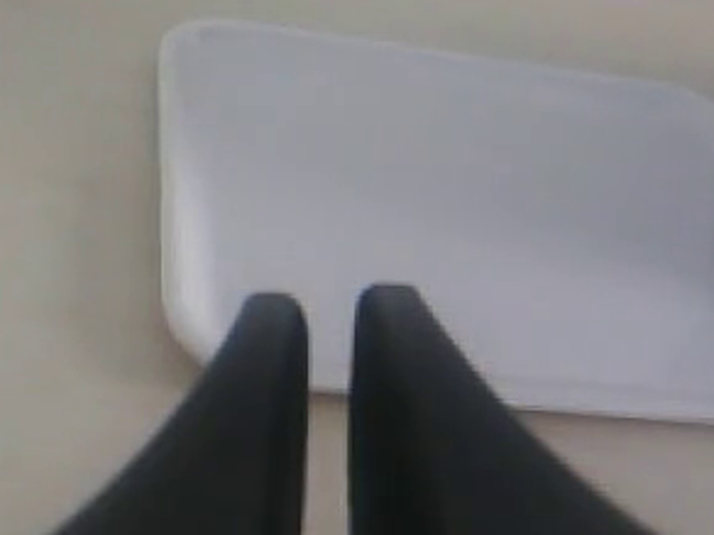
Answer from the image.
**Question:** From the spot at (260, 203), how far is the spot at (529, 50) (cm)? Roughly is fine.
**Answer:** around 21 cm

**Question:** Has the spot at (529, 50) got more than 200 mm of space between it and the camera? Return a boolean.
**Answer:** true

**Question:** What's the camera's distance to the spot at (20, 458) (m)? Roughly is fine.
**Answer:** around 0.33 m

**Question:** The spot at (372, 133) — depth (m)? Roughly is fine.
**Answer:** around 0.48 m

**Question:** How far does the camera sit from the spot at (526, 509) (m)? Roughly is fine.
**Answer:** around 0.08 m

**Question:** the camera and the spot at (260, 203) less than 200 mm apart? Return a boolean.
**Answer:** false

